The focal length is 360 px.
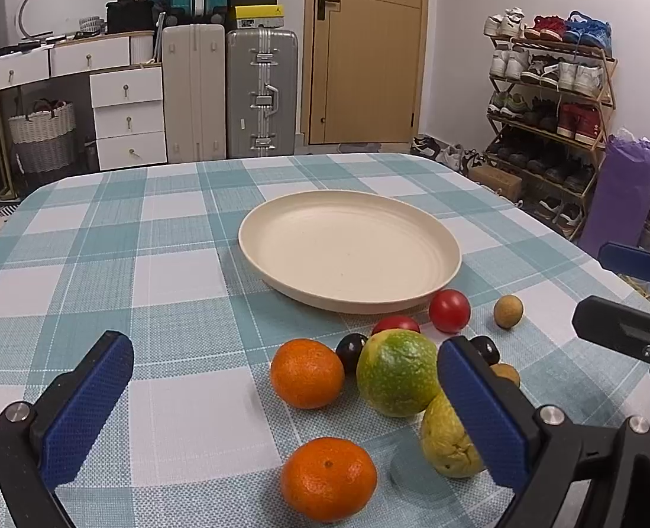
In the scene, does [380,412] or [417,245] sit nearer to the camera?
[380,412]

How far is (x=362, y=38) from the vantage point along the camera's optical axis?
2.359 metres

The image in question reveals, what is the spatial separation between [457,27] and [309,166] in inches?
105.87

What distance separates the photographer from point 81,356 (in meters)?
0.200

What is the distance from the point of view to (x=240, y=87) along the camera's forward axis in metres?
1.640

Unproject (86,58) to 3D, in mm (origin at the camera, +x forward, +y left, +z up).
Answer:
(1253, 1122, 971)

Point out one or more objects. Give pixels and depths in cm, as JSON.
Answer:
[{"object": "empty cream plate", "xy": [350, 250], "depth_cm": 34.4}, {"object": "shoe rack", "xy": [551, 120], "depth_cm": 155.7}, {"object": "green-yellow citrus", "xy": [395, 372], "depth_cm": 17.2}, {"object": "tomato", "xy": [449, 310], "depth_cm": 24.7}, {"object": "yellow fruit", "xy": [445, 445], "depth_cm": 14.6}]

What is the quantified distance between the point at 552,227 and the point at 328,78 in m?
1.835

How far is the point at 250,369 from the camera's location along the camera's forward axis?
21.8cm

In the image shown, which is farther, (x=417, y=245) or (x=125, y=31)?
(x=125, y=31)

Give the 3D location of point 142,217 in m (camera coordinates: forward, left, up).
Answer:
(0.374, 0.206, 0.050)

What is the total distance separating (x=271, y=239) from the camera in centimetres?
34.3

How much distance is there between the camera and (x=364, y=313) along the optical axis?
0.257 m

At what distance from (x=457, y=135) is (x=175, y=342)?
2890 millimetres

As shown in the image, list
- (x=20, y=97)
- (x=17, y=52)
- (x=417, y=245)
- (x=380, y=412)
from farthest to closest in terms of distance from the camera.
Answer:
(x=20, y=97)
(x=17, y=52)
(x=417, y=245)
(x=380, y=412)

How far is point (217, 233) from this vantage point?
36.1cm

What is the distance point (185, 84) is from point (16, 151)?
1.038 metres

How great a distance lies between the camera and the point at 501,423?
7.0 cm
